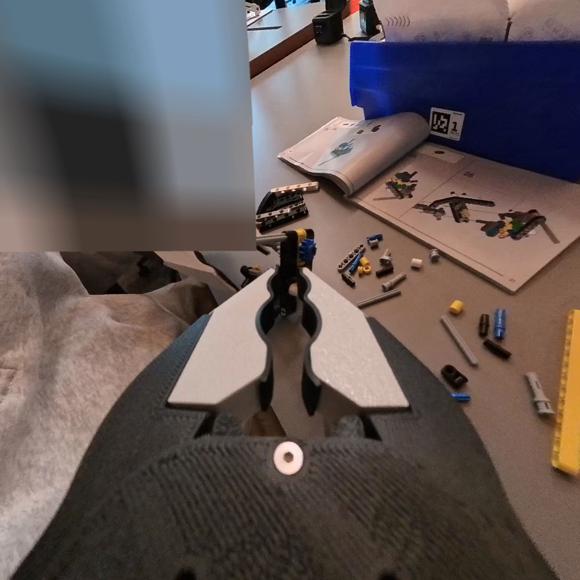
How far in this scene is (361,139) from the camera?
320mm

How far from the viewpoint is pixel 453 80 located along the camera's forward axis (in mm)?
237

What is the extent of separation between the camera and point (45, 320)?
0.689 feet

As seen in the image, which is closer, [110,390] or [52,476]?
[52,476]

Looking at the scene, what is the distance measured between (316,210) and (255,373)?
0.272 meters

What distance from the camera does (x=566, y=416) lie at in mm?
139

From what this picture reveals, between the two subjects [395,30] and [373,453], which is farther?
[395,30]

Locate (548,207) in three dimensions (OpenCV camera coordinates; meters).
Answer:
(0.225, -0.072, 0.212)

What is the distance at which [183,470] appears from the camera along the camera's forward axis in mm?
48

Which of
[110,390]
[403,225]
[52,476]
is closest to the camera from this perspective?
[52,476]

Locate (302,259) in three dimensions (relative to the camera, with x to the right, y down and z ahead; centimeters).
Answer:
(0.8, -1.8, 14.6)

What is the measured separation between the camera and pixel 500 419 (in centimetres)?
15.2

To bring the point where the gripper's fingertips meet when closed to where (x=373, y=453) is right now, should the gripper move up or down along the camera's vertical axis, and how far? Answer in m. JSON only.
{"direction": "down", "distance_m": 0.049}

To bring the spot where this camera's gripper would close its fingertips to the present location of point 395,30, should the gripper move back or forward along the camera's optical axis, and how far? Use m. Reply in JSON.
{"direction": "forward", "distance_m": 0.104}

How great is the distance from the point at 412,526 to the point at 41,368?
0.256 metres

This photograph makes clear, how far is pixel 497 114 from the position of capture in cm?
22.7

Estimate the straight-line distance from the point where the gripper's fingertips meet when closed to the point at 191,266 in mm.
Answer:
89

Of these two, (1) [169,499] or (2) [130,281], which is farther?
(2) [130,281]

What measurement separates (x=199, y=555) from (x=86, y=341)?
0.227 metres

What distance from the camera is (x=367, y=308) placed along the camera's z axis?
219 mm

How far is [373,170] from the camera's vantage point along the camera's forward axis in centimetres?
28.7

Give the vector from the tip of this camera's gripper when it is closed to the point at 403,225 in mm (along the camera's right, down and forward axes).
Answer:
(117, -52, 98)

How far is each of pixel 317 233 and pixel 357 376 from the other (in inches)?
9.26

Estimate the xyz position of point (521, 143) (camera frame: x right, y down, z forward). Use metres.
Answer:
(0.216, -0.137, 0.228)

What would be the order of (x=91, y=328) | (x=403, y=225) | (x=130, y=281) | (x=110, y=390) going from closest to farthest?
1. (x=110, y=390)
2. (x=91, y=328)
3. (x=403, y=225)
4. (x=130, y=281)

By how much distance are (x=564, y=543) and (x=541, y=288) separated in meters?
0.151

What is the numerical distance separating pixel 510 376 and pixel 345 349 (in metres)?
0.157
